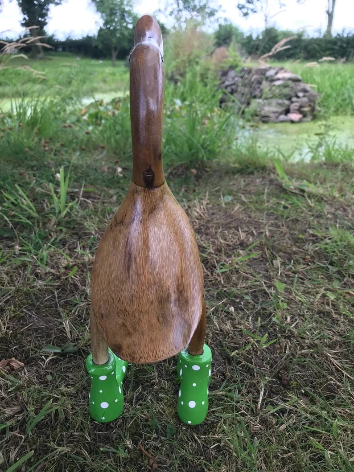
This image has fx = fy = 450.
Q1. I'm trying to figure out if the point at (295,324) or the green wellington boot @ (194,385) is closer to the camera. Which?
A1. the green wellington boot @ (194,385)

Q2. Looking at this photo, is the point at (24,319) or the wooden duck figurine @ (149,264) farther from where the picture was taken?
A2. the point at (24,319)

Q3. How far off is the point at (136,234) from whoever took this picture? Roughly is fine.
A3. 379 millimeters

Q4. In this picture, how far from the camera is the point at (225,388)? Roughly is fine.
A4. 538 millimeters

